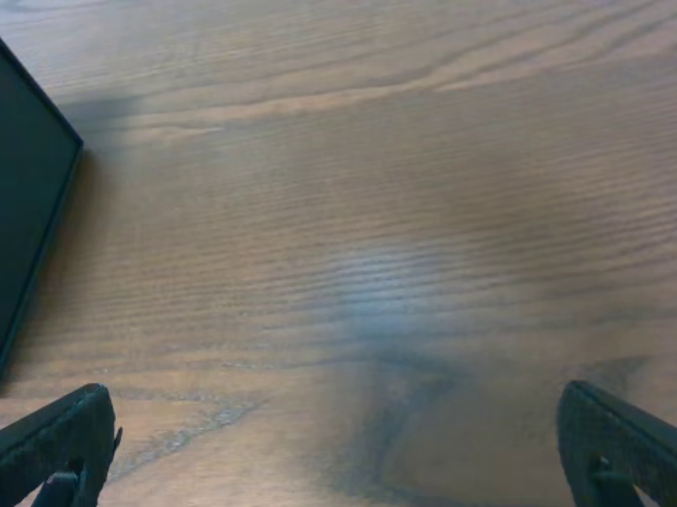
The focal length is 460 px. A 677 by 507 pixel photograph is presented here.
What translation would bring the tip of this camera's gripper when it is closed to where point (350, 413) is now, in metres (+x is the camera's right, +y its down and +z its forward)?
(0.007, 0.032, 0.096)

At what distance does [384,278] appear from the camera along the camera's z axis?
22.3 centimetres

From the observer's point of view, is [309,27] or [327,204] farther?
[309,27]

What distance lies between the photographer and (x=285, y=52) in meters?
0.33

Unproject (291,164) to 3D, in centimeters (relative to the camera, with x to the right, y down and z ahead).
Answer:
(-2.8, -5.3, 27.2)

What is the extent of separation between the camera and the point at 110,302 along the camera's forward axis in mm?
238

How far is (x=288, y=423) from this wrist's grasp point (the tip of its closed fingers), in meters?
0.11

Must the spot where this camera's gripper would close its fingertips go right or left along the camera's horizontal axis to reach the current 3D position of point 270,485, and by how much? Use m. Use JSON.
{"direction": "left", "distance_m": 0.025}

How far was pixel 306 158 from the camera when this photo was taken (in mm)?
272

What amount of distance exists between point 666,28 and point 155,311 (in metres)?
0.35

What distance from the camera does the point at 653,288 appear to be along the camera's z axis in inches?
7.93

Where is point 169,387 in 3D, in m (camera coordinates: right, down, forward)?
(-0.077, 0.062, 0.208)

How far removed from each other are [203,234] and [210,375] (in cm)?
8.2

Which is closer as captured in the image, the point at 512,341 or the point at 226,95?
the point at 512,341

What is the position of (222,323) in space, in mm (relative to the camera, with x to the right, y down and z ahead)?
(-57, 34, 222)

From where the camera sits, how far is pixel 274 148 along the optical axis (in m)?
0.28

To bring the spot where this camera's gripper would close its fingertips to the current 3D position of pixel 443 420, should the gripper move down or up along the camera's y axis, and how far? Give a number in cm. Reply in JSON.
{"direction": "down", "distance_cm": 3.3}

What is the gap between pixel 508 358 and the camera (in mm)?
194

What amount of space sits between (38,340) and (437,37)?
0.31 meters

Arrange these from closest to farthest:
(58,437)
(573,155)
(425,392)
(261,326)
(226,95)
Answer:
(58,437), (425,392), (261,326), (573,155), (226,95)

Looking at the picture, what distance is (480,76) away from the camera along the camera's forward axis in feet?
0.95

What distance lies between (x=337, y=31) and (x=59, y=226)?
23.4cm

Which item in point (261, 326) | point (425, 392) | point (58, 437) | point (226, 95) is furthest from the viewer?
point (226, 95)

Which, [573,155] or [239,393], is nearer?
[239,393]

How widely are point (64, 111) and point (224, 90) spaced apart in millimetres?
126

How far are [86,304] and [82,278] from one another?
0.02 m

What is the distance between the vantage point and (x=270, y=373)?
0.20 metres
